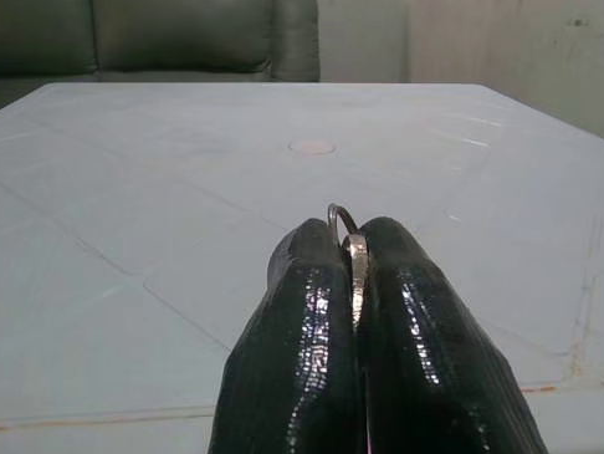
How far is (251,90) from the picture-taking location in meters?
0.812

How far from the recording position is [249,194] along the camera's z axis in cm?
40.8

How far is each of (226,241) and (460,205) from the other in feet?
0.626

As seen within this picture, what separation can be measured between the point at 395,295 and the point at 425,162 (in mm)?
452

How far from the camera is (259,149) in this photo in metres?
0.517

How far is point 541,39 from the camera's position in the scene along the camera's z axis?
1.044m

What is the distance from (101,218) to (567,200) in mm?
369

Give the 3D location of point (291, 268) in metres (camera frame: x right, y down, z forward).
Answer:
(-0.002, 0.006, 0.076)

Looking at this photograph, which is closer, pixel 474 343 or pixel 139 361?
pixel 474 343

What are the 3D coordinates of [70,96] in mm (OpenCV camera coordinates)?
(-352, -198, 759)

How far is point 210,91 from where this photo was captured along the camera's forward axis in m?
0.808

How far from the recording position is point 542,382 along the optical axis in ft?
0.740

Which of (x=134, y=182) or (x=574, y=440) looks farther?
(x=134, y=182)

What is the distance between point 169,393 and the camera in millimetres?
211

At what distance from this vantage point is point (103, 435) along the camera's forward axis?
0.626ft

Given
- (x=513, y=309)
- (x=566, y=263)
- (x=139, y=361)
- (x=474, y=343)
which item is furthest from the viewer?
(x=566, y=263)

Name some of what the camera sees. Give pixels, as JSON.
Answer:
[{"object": "thin metal key ring", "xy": [343, 218]}]

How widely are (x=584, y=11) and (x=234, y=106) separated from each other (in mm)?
683
